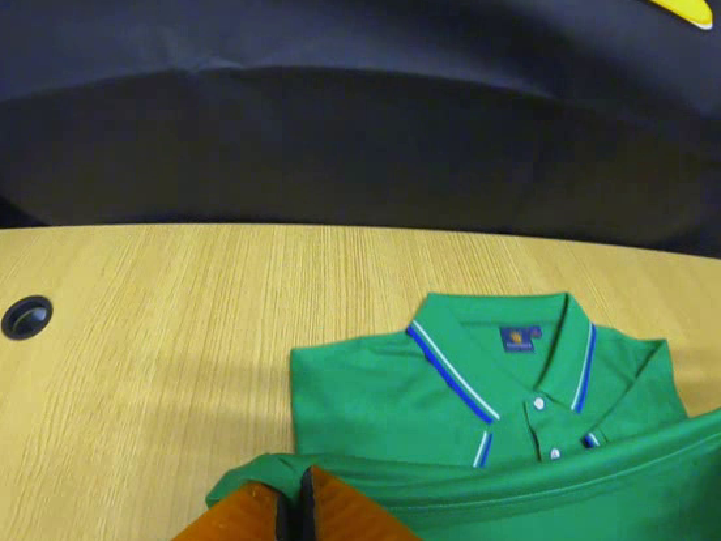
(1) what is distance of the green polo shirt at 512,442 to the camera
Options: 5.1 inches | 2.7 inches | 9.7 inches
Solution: 9.7 inches
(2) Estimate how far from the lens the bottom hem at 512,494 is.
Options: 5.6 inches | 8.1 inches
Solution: 8.1 inches
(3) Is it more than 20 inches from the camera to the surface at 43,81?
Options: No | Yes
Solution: No
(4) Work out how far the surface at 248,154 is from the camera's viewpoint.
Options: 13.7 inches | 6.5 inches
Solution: 13.7 inches
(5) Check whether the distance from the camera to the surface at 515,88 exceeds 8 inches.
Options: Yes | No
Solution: Yes
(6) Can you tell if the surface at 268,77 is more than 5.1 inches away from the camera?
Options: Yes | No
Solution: Yes
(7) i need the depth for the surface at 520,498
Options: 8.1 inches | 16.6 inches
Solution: 8.1 inches
